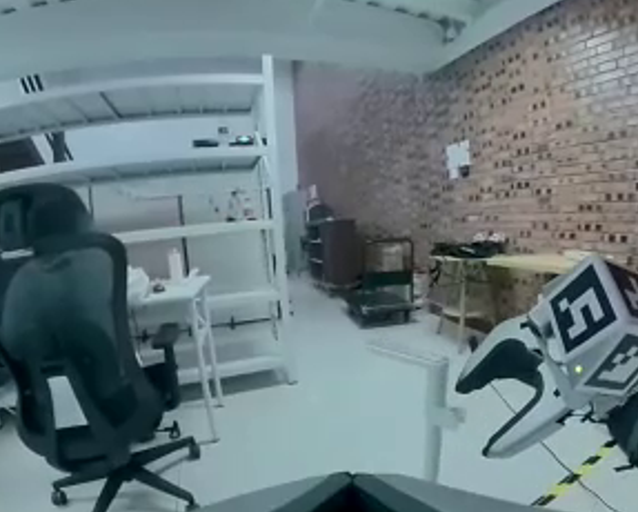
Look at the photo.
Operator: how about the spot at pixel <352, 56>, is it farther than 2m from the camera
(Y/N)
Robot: Y
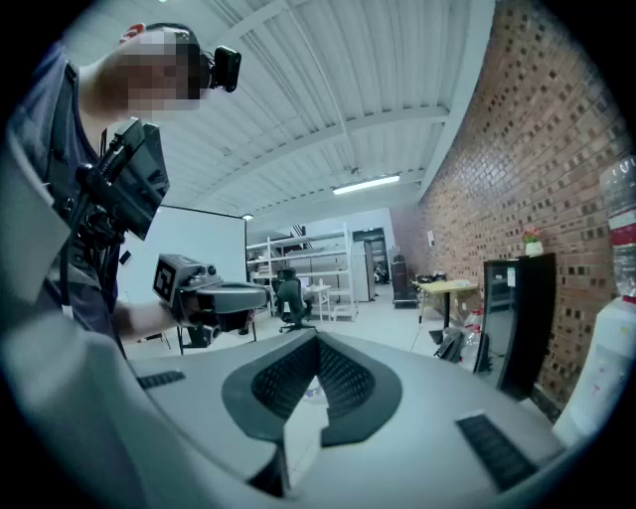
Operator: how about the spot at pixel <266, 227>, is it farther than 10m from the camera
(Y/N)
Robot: N
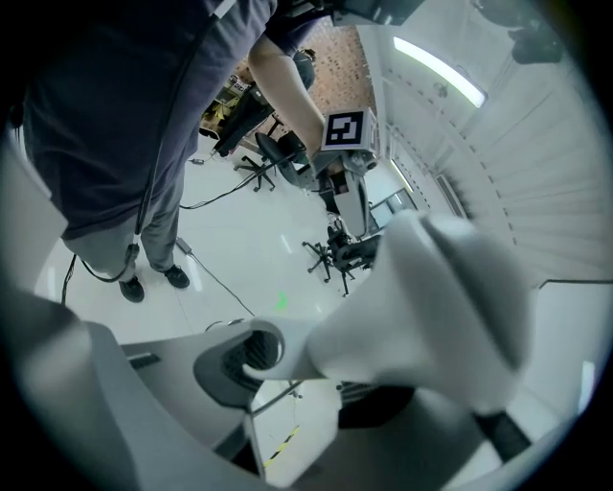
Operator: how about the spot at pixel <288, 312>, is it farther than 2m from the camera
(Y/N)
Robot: N
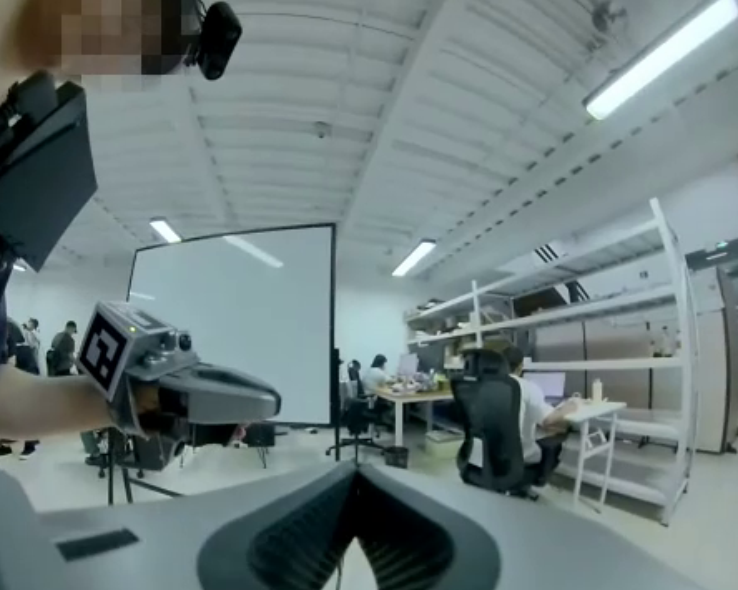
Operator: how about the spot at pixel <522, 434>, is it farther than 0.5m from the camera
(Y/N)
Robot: Y
